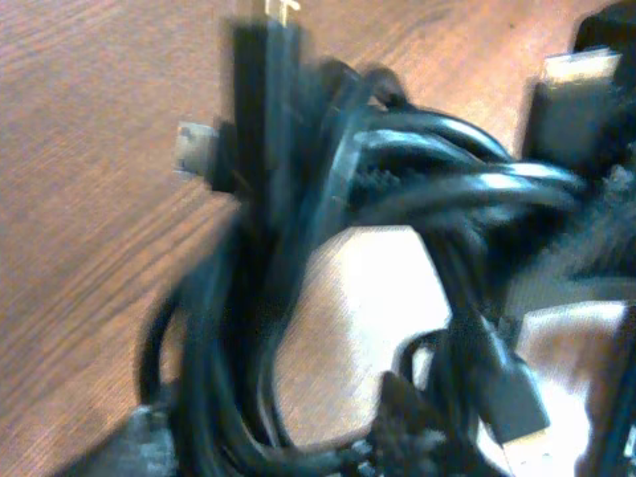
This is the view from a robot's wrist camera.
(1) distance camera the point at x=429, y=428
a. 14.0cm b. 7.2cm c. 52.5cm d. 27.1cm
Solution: b
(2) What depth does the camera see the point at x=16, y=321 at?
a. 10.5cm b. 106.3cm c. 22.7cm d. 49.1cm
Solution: c
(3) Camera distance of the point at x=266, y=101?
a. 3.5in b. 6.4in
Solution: a
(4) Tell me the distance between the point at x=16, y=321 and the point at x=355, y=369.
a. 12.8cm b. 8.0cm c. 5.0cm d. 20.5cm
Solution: d
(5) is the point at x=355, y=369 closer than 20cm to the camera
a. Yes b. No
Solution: b
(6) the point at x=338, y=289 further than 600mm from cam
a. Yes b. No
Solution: b
